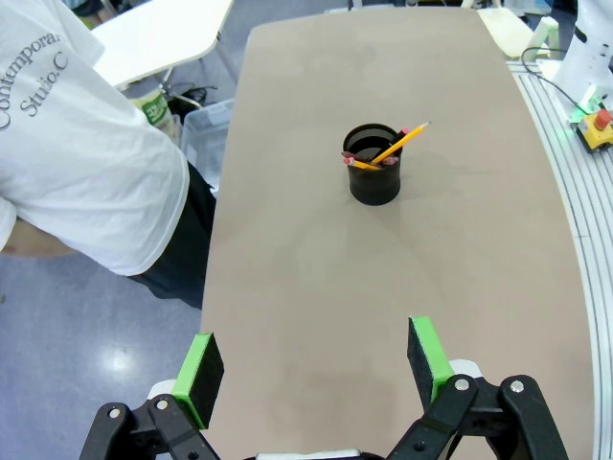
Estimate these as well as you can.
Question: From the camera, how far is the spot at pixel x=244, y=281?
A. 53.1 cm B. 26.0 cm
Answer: A

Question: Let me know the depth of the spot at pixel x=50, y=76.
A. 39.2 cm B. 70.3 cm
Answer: A

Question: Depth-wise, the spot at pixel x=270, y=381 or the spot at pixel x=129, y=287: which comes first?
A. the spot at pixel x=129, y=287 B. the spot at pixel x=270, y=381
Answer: B

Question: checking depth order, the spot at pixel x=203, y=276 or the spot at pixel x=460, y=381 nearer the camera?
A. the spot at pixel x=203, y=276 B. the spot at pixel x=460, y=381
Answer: B

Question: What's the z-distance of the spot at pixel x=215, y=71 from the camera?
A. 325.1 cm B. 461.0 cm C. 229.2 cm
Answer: C

